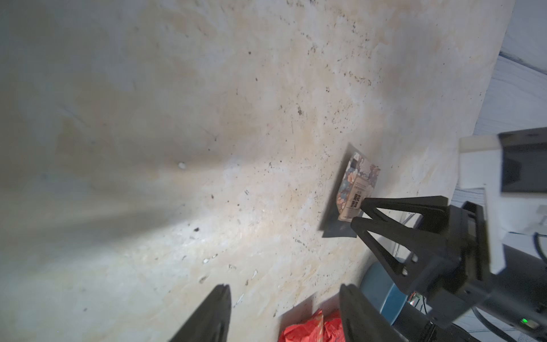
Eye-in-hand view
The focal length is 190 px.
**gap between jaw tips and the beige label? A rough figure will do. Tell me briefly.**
The fingertips are 15 centimeters from the beige label.

